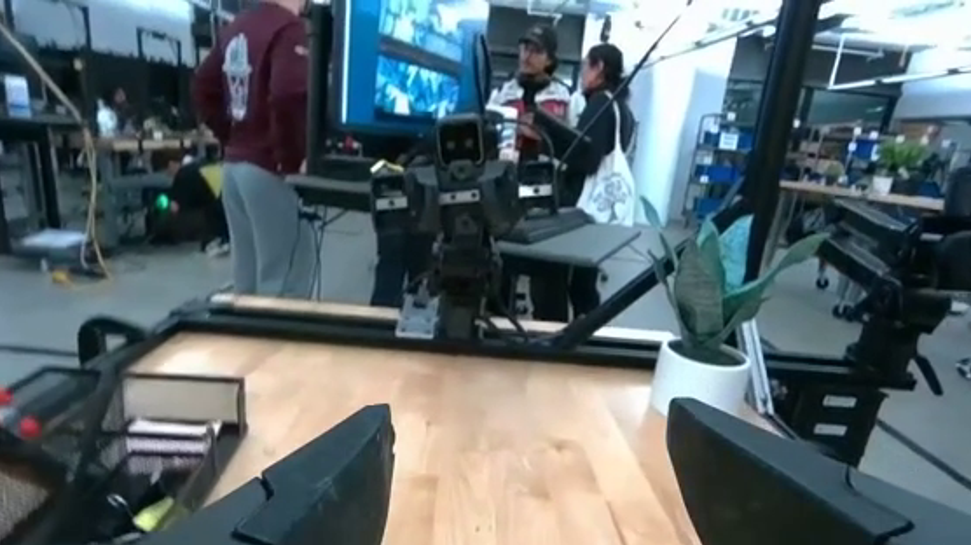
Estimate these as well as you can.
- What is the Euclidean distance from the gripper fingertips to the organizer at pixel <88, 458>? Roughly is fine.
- 36cm.
